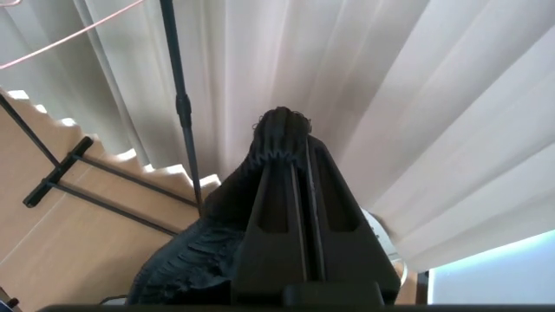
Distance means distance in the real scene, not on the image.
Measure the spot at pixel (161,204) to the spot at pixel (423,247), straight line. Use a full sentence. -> The spot at pixel (423,247) lies at a distance from the spot at pixel (161,204) of about 4 ft.
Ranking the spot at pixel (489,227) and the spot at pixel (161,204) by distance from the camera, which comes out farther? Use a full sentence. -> Comparing how far the spot at pixel (489,227) and the spot at pixel (161,204) are from the camera, the farther is the spot at pixel (161,204).
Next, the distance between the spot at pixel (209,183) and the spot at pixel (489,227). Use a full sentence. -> The Euclidean distance from the spot at pixel (209,183) to the spot at pixel (489,227) measures 4 ft.
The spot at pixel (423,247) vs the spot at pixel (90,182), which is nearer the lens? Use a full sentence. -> Between the spot at pixel (423,247) and the spot at pixel (90,182), the one more in the foreground is the spot at pixel (423,247).
